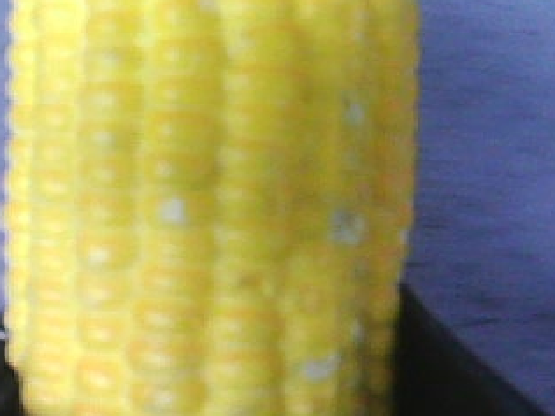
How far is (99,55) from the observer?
0.271 ft

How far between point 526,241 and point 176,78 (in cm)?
19.3

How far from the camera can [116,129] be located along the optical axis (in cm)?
8.3

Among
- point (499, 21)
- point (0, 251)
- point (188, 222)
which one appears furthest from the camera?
point (499, 21)

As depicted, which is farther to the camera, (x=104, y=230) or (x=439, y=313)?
(x=439, y=313)

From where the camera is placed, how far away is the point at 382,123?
92 millimetres

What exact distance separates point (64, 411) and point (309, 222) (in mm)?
31

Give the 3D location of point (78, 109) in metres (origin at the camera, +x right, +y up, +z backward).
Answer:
(-0.020, 0.010, -0.084)

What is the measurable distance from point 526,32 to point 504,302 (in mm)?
80

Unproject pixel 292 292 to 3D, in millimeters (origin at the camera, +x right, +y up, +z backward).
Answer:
(1, -8, -86)

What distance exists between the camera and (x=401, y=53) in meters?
0.09

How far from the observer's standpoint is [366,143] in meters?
0.09

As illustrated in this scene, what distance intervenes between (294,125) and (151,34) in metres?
0.02

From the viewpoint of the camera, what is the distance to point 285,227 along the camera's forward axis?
85 mm

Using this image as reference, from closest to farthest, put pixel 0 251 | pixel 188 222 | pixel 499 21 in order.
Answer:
pixel 188 222, pixel 0 251, pixel 499 21

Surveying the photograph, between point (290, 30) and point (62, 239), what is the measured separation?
3.1 centimetres

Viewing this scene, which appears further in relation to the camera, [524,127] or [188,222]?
[524,127]

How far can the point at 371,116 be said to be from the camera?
0.296 feet

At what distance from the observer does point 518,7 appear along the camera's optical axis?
0.27m

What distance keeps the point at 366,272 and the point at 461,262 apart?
16.7cm

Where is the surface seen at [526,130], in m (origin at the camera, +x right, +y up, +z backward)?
(0.072, 0.023, -0.260)

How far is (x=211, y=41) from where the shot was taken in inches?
3.20
